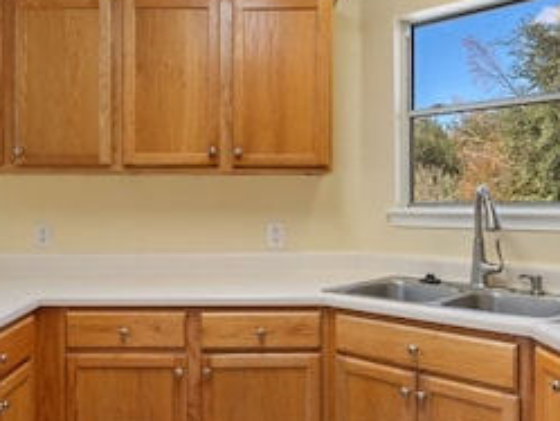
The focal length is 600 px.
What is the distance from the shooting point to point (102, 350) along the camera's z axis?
2186 millimetres

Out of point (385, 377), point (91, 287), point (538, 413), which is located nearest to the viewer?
point (538, 413)

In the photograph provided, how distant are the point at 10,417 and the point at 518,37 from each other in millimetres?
2405

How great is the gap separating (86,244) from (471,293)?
1.73 m

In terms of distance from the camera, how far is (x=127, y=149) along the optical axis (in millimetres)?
2530

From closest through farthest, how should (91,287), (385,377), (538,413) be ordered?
(538,413) → (385,377) → (91,287)

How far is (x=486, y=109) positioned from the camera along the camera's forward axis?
8.60ft

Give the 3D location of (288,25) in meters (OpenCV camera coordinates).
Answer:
(0.03, -0.79, 2.58)

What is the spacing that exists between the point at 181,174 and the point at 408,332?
1246 millimetres

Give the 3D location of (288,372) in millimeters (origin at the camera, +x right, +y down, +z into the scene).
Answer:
(24, 604, 2236)

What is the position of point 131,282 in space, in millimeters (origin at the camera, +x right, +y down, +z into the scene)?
(-658, 315, 2575)

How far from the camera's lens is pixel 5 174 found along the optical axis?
8.95ft

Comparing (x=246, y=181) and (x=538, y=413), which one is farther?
(x=246, y=181)

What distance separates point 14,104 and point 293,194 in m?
1.32

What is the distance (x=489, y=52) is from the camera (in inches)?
103

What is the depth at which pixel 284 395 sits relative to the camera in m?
2.24

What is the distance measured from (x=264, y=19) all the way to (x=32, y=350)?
64.1 inches

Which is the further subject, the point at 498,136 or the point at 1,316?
the point at 498,136

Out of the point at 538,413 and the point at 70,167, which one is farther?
the point at 70,167

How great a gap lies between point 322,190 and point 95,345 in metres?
1.29

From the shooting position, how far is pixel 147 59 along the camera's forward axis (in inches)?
100

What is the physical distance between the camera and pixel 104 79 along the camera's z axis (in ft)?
8.24

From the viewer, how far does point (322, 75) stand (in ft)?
8.47
